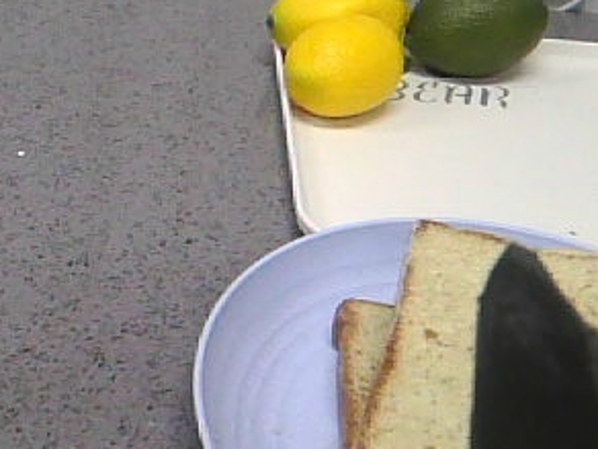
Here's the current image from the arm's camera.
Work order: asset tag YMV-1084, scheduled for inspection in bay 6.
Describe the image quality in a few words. Evenly lit, slightly soft and grainy.
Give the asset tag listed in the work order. YMV-1084
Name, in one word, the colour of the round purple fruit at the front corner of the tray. Yellow
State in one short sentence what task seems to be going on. A gripper seems to be picking up or placing sliced bread on a plate.
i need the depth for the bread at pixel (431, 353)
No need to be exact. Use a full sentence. The photo places the bread at pixel (431, 353) at a depth of 0.36 m.
